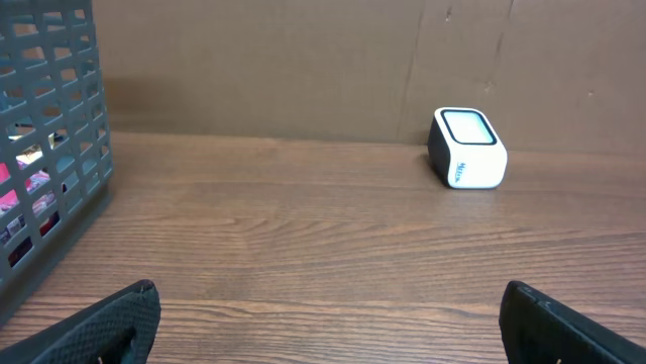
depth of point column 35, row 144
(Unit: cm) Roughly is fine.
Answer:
About 26 cm.
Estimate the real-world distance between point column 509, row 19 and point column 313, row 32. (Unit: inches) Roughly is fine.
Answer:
About 13 in.
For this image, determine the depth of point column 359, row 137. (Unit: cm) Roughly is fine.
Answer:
About 64 cm.
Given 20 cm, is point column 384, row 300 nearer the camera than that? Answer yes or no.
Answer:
No.
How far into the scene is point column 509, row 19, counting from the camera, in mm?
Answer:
About 536 mm.
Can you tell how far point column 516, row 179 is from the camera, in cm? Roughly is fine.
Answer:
About 53 cm.
